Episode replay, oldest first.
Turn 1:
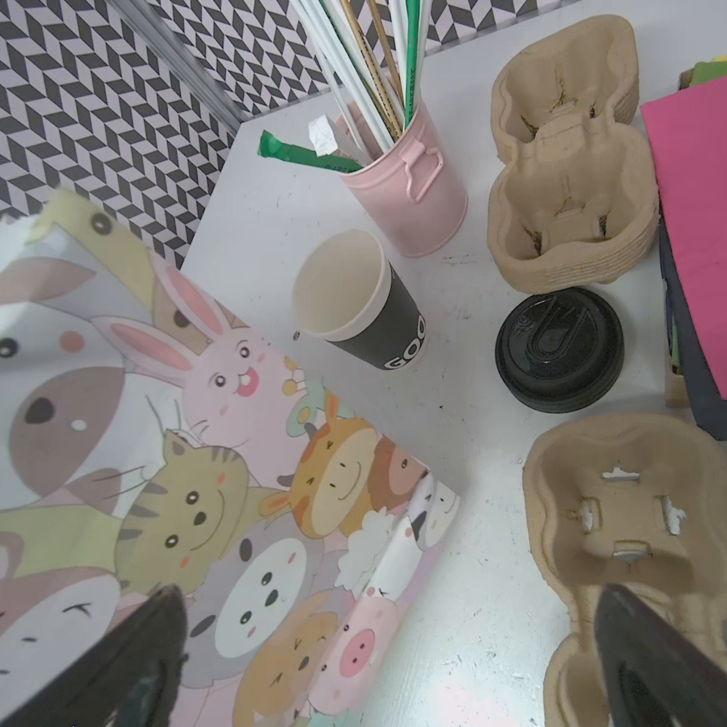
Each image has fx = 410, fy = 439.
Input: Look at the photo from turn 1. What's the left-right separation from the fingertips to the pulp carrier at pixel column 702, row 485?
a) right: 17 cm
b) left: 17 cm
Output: a)
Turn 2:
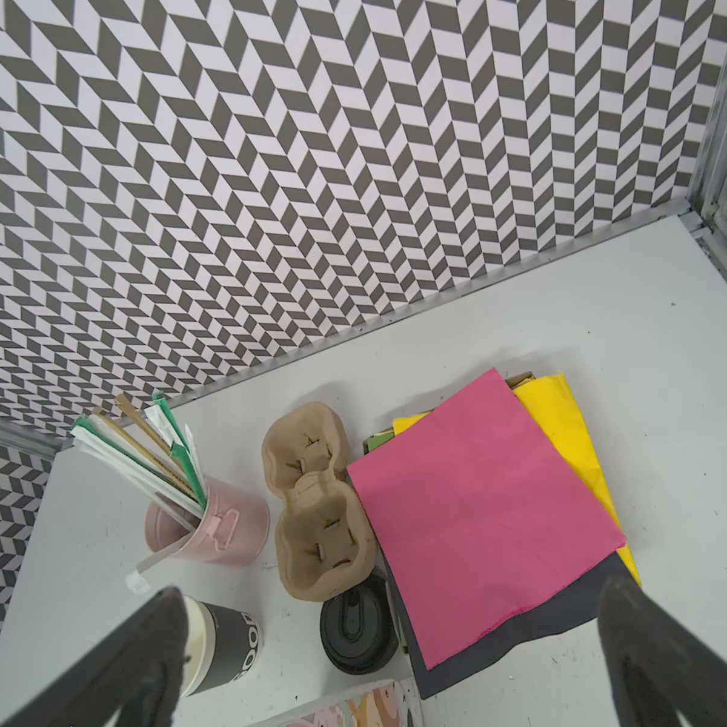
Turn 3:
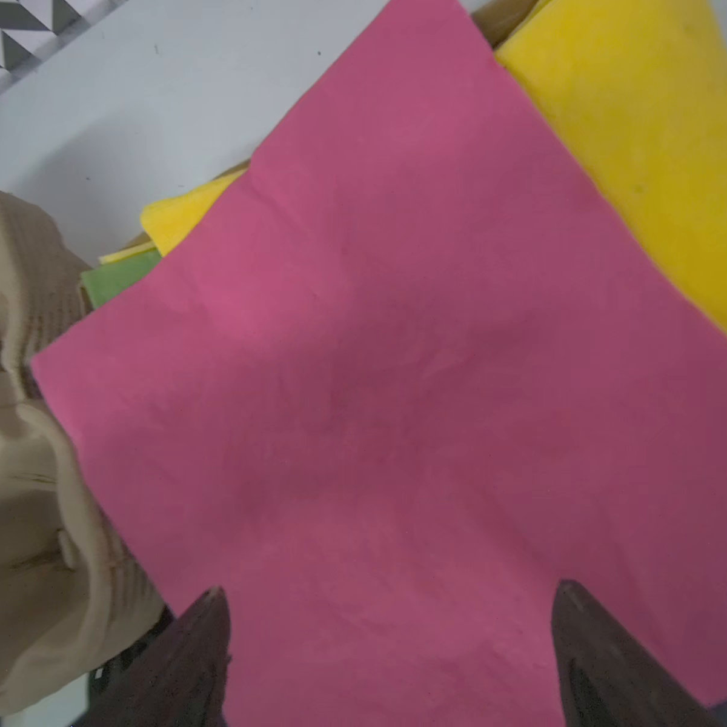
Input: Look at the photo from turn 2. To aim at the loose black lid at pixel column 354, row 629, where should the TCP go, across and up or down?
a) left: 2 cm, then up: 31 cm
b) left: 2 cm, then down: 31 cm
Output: b)
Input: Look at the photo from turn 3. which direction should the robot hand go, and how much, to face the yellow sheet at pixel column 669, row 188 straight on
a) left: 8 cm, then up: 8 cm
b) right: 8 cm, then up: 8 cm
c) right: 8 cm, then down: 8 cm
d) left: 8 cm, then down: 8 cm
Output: b)
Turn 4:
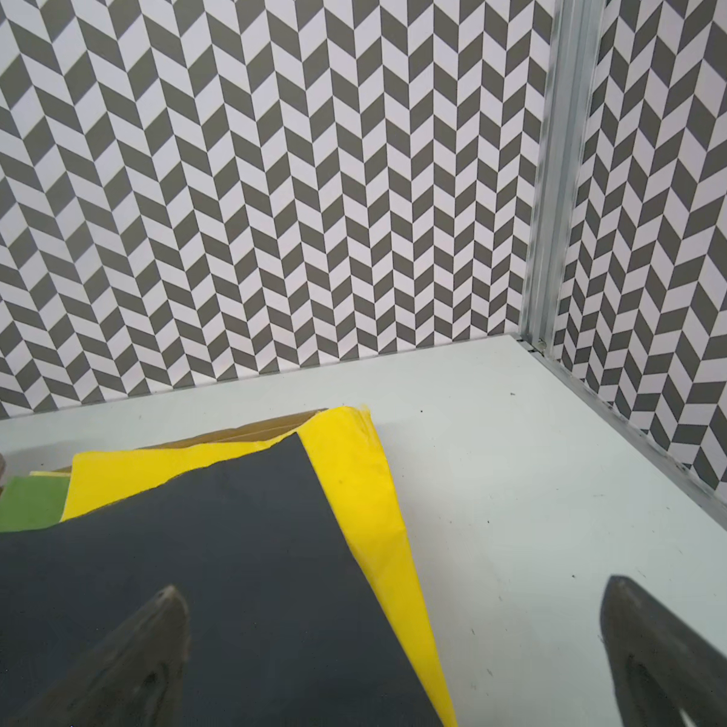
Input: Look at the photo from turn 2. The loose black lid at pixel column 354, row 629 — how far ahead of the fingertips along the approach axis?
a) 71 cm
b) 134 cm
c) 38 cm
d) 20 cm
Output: d)
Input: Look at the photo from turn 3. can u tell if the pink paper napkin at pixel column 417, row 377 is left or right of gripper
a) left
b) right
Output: b)
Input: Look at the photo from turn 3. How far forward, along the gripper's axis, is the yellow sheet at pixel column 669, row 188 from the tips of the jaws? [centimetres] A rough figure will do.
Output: 6 cm
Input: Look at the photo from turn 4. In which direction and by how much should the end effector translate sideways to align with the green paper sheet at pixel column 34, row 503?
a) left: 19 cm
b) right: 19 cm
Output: a)
